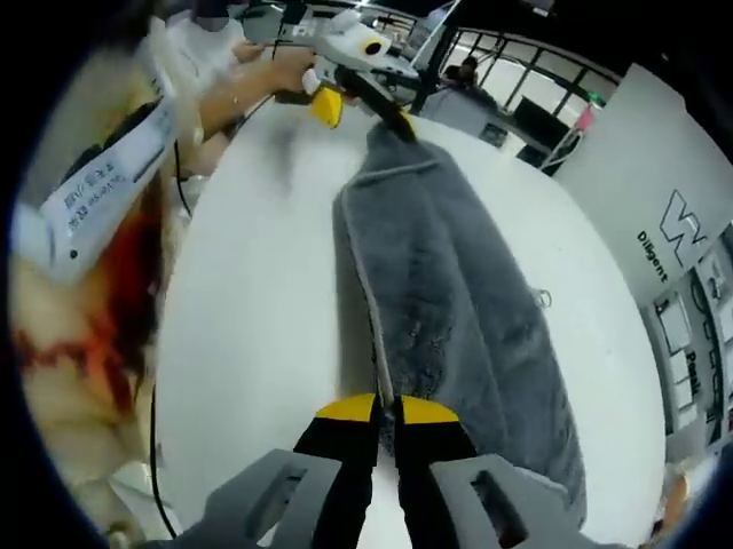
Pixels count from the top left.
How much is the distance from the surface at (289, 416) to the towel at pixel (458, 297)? 17.3 cm
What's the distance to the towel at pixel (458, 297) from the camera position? 21.8 cm
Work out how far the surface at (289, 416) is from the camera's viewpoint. 13.5 cm
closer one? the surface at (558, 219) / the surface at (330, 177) the surface at (330, 177)
